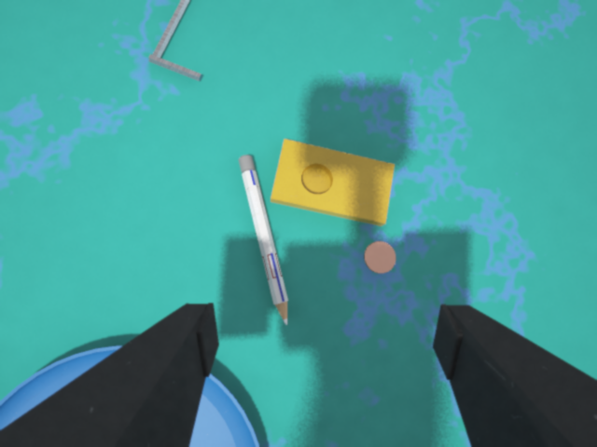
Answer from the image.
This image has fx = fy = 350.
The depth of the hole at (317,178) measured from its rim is 7 mm.
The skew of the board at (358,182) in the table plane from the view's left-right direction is 11 deg.
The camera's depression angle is 78 deg.
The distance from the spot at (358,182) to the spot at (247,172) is 63 mm.
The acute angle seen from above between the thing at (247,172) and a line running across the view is 75 deg.
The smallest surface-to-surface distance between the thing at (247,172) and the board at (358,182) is 4 mm.
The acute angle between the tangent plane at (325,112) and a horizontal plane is 0 deg.
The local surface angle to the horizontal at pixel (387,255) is 0 deg.
